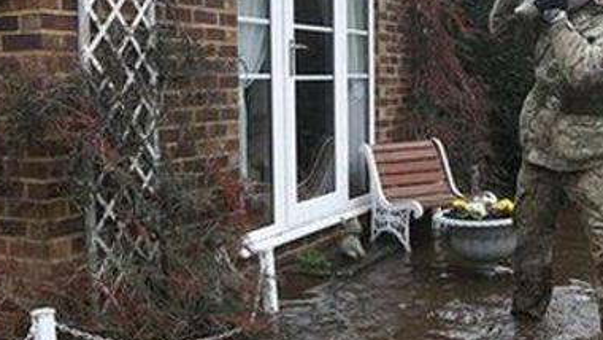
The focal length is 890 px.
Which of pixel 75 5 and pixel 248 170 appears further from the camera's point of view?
pixel 248 170

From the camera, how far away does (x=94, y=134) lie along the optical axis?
3921mm

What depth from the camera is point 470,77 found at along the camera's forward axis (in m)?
8.70

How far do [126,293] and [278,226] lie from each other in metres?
1.93

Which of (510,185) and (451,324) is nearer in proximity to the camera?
(451,324)

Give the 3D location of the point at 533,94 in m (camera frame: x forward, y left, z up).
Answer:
(4.41, -1.18, 0.38)

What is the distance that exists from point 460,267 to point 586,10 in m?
2.29

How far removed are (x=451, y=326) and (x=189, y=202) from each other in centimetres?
153

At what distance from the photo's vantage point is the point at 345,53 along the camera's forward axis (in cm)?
668

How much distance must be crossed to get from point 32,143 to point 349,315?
1.91 meters

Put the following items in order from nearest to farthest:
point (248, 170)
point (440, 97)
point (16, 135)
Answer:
point (16, 135), point (248, 170), point (440, 97)

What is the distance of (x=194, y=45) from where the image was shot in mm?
4532

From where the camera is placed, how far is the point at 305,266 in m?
5.91

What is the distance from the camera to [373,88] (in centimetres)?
710

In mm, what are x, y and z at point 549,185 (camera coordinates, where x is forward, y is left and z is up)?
(4335, -1240, -74)

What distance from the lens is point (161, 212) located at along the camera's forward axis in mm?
4213

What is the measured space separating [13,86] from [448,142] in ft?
14.7

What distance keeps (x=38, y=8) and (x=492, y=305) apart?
2.83 metres

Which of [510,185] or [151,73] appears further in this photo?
[510,185]

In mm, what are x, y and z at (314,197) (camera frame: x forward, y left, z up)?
(6375, -104, -198)

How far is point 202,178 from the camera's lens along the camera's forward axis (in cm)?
453

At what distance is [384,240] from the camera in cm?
683

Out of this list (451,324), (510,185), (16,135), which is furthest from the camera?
(510,185)
